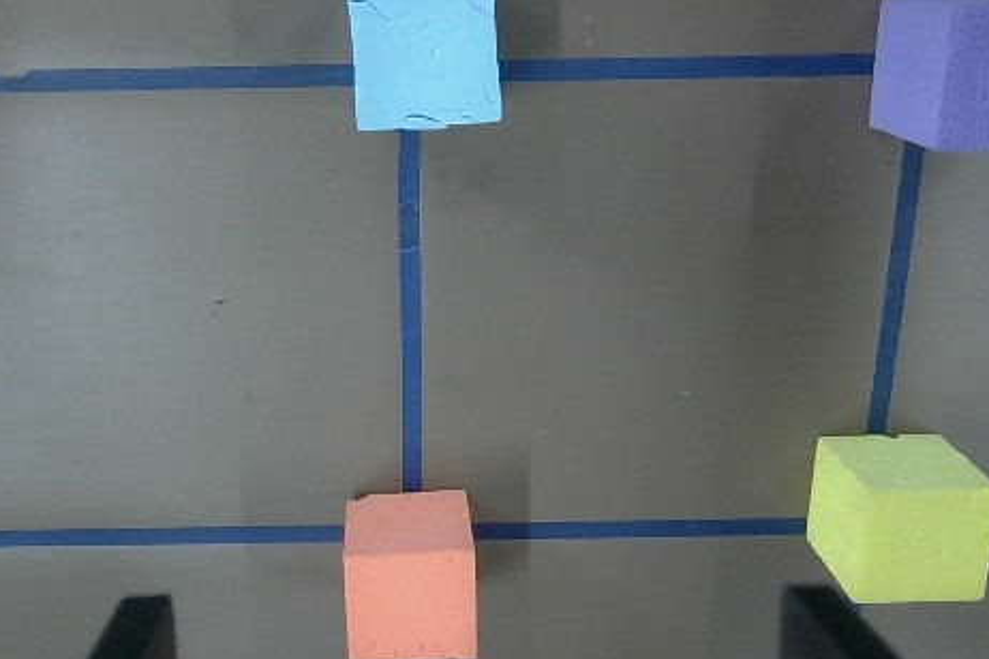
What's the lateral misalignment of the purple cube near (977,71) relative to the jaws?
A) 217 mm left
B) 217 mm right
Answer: B)
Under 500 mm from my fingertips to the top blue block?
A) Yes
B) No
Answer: A)
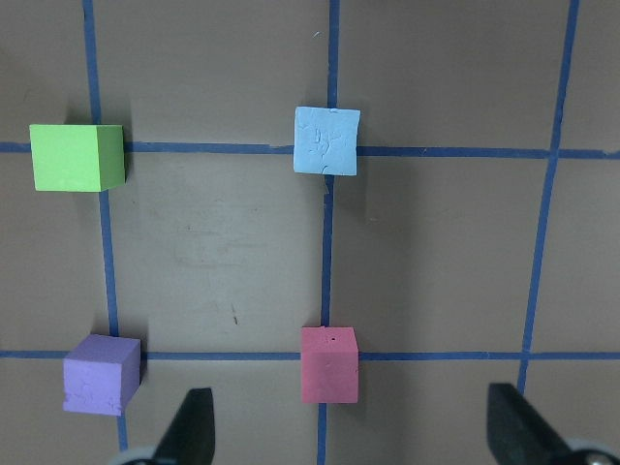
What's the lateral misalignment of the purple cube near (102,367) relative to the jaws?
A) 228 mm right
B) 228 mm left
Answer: B)
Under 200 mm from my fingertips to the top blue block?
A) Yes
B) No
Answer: B)
